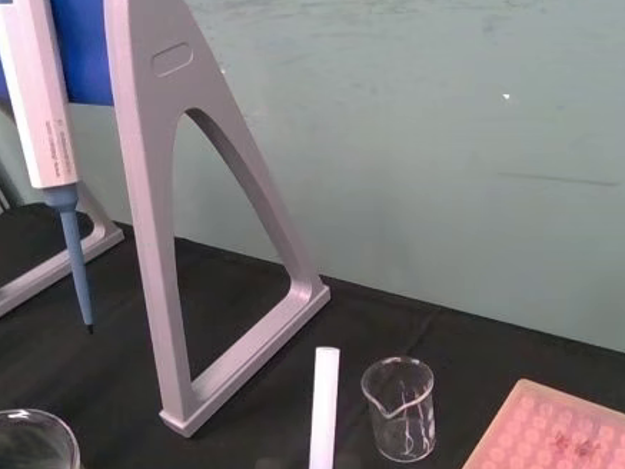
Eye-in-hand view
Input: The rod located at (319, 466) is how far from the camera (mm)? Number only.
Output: 163
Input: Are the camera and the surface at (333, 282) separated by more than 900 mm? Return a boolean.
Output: false
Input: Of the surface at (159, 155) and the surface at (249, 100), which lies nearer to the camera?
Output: surface at (159, 155)
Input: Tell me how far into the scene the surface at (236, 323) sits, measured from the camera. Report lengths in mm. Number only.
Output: 456
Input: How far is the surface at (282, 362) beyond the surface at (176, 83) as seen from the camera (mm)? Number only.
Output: 102
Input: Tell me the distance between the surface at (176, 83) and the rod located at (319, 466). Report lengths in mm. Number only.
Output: 220
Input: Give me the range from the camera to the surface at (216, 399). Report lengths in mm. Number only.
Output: 372
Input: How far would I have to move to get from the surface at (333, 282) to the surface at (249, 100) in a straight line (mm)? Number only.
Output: 410
